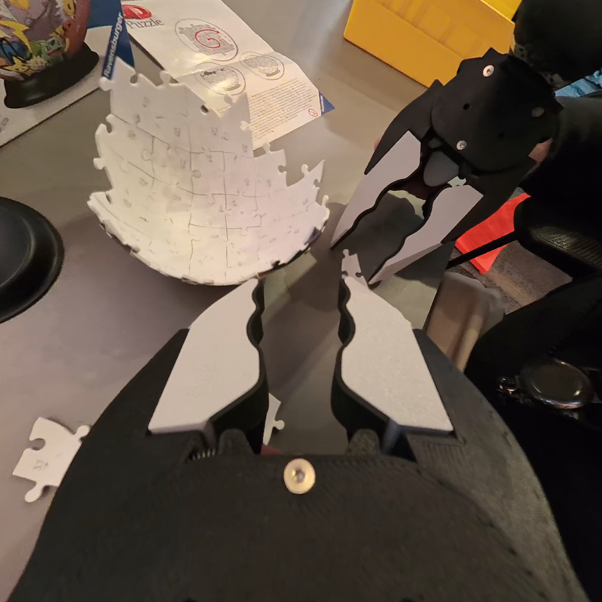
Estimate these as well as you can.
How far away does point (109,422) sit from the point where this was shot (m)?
0.062 m
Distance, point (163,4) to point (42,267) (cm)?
33.0 cm
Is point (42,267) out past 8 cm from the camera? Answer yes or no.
Yes
